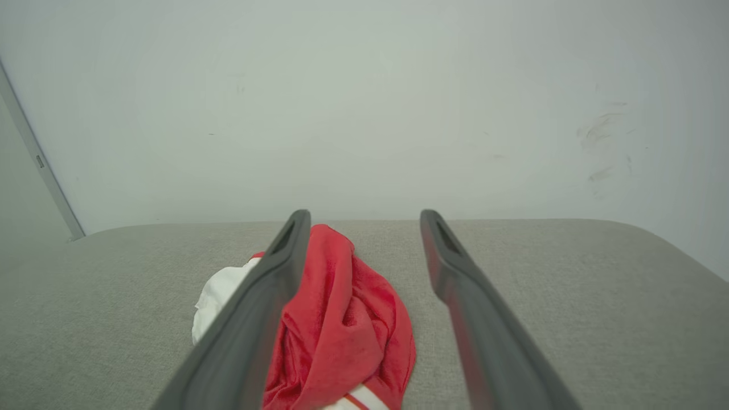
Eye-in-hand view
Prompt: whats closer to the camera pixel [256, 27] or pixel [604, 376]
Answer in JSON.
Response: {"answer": "pixel [604, 376]"}

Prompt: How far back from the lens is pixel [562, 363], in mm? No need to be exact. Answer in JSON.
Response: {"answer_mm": 221}

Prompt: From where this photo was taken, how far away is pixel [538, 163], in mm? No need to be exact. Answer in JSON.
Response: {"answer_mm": 571}

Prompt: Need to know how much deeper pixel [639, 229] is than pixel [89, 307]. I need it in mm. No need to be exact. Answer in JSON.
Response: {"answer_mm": 84}

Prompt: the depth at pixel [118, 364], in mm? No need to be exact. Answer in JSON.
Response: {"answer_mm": 255}

